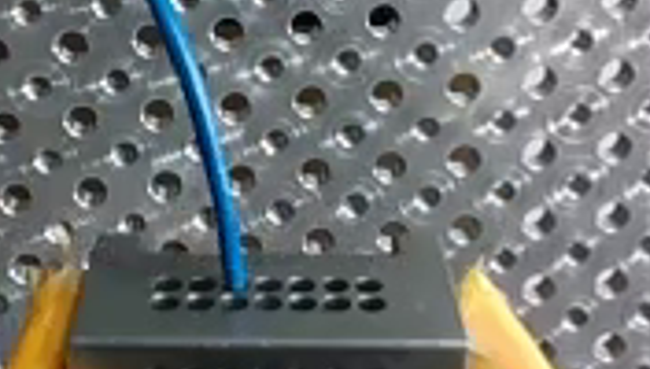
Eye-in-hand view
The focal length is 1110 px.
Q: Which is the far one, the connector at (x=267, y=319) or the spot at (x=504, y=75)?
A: the spot at (x=504, y=75)
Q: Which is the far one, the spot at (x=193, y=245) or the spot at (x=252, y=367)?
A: the spot at (x=193, y=245)
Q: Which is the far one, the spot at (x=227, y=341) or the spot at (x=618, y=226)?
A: the spot at (x=618, y=226)
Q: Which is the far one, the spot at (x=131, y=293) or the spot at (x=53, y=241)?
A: the spot at (x=53, y=241)
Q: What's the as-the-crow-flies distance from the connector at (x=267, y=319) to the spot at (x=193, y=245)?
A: ~187mm
